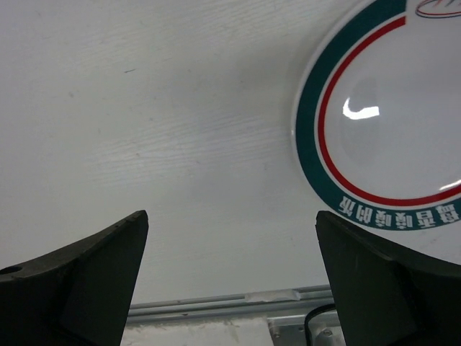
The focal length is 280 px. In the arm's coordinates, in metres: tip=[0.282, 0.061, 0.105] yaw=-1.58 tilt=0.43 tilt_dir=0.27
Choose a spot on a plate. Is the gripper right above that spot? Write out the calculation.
Plate: pixel (377, 118)
Where the gripper would land: (247, 147)
Gap right in the image ≈ 0.105 m
Gap up in the image ≈ 0.030 m
Image right, in the arm's axes = (cos(yaw), sin(yaw)) = (cos(-1.58), sin(-1.58)) = (-0.009, -1.000)
Image up, in the arm's axes = (-sin(yaw), cos(yaw)) = (1.000, -0.009)
Move = gap right × image right + gap up × image up = 0.105 × (-0.009, -1.000) + 0.030 × (1.000, -0.009) = (0.029, -0.105) m
Goal = tip + move = (0.282, 0.061) + (0.029, -0.105) = (0.311, -0.044) m
Length of the move = √(0.029² + (-0.105)²) = 0.109 m
Lined up (within 0.02 m)? 0.109 ≥ 0.02, so no
